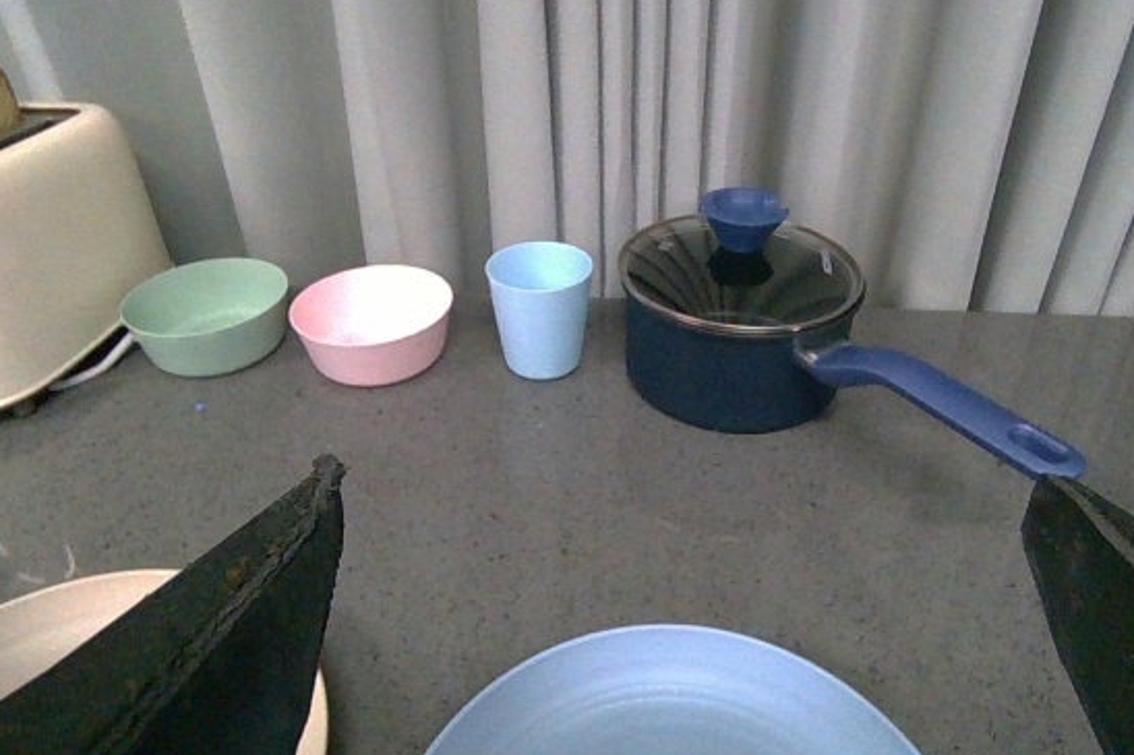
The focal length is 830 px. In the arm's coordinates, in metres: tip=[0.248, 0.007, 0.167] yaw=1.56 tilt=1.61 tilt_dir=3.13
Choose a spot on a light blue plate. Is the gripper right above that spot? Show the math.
Light blue plate: at (671, 716)
Going straight down, the gripper lands: below the image
Gap right in the image ≈ 0.012 m
Gap up in the image ≈ 0.160 m
Image right, in the arm's axes = (cos(yaw), sin(yaw)) = (cos(1.56), sin(1.56)) = (0.011, 1.000)
Image up, in the arm's axes = (-sin(yaw), cos(yaw)) = (-1.000, 0.011)
Move = gap right × image right + gap up × image up = 0.012 × (0.011, 1.000) + 0.160 × (-1.000, 0.011) = (-0.160, 0.014) m
Goal = tip + move = (0.248, 0.007) + (-0.160, 0.014) = (0.088, 0.021) m
Distance to move = √((-0.160)² + 0.014²) = 0.161 m
Lined up (within 0.02 m)? 0.161 ≥ 0.02, so no
